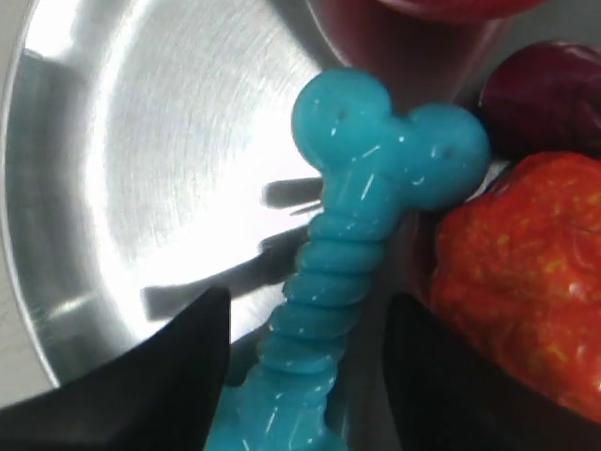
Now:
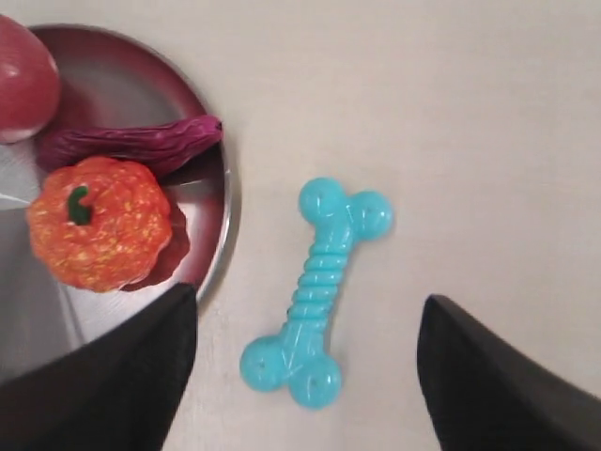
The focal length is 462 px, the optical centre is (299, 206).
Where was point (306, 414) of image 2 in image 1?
out of view
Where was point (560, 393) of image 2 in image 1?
on the gripper
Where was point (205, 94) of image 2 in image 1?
out of view
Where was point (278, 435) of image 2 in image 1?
out of view
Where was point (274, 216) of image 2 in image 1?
out of view
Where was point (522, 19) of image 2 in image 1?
out of view
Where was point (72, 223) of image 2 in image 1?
out of view
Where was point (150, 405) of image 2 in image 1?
on the gripper
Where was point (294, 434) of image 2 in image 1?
out of view
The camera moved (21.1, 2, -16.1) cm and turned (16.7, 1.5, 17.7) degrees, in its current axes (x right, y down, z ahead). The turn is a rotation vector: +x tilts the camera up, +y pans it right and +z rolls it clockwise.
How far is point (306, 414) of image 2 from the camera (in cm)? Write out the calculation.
Match in image 1: out of view, so can't triangulate
Estimated depth ≈ 27.4 cm
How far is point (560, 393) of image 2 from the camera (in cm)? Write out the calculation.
Match in image 1: it moves with the camera, so can't triangulate
Estimated depth ≈ 7.5 cm
